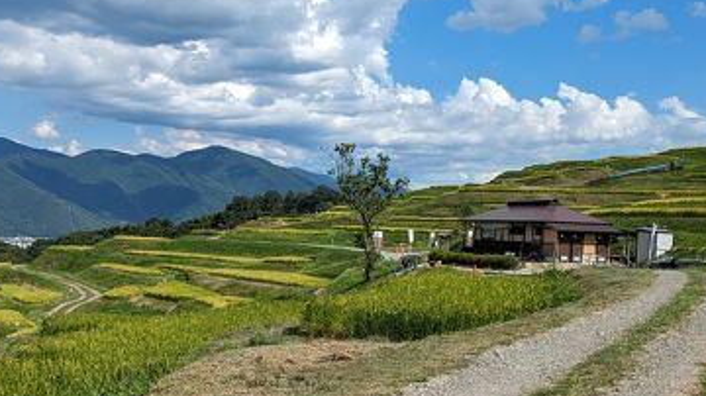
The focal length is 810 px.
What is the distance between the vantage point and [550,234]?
59938 mm

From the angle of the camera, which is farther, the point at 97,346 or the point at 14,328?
the point at 14,328

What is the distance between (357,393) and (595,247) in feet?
168

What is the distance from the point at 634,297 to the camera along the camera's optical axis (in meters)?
26.5

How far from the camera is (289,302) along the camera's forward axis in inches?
1440

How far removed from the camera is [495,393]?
13.2 m

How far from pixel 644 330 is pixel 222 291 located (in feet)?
134

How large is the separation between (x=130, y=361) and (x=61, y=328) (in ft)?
53.4

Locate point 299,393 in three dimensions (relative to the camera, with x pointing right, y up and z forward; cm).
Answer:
(-93, -332, 1368)

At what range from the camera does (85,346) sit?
71.2 ft

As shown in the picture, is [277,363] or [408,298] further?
[408,298]

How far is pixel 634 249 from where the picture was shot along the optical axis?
60.3 m

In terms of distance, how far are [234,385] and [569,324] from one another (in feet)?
32.1

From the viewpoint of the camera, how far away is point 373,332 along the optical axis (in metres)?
22.7

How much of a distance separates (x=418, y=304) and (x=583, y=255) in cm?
4011

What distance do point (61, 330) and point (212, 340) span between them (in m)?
12.5

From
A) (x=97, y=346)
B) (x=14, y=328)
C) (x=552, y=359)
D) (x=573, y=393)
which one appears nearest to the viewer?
(x=573, y=393)

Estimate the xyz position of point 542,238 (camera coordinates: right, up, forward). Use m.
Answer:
(13.46, -2.94, 60.09)

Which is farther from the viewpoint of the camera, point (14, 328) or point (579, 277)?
point (14, 328)

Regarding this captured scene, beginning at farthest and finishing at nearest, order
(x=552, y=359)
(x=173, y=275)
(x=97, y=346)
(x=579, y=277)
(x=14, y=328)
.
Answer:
(x=173, y=275)
(x=14, y=328)
(x=579, y=277)
(x=97, y=346)
(x=552, y=359)

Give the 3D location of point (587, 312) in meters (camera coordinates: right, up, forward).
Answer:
(6.39, -3.18, 23.08)

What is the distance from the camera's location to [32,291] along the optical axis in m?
70.9

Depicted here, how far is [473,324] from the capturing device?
74.9 ft
